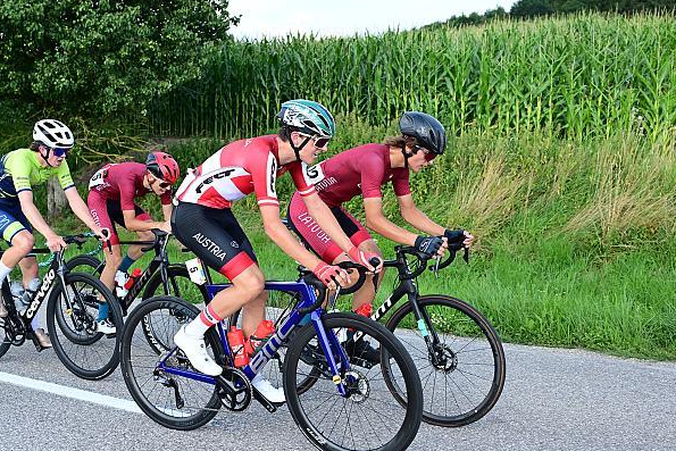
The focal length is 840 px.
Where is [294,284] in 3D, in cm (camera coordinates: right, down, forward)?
(-25, 34, 488)

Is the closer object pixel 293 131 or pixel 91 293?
pixel 293 131

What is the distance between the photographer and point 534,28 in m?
16.5

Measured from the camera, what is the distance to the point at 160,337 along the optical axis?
5550mm

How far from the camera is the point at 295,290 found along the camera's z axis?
192 inches

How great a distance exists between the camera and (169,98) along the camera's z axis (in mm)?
20079

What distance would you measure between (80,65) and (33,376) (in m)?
9.05

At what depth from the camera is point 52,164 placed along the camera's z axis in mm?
7047

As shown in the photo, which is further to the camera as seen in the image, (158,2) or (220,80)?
(220,80)

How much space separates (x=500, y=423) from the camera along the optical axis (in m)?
5.37

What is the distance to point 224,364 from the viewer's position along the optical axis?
203 inches

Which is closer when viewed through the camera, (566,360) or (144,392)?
(144,392)

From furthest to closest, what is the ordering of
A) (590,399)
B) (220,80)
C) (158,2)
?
(220,80)
(158,2)
(590,399)

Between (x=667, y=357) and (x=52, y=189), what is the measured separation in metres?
13.4

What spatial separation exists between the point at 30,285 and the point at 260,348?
3.15 metres

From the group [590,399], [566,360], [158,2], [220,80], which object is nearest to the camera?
[590,399]

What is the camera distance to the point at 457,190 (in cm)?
1320

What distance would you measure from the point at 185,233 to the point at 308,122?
3.45 feet

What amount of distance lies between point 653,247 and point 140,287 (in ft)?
21.4

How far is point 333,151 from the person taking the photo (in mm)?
15467

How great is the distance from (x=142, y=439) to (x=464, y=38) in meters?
13.0

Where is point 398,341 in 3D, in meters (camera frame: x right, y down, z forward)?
(0.32, 0.61, 4.42)

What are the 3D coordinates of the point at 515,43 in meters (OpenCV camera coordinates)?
(3.29, -3.38, 15.69)
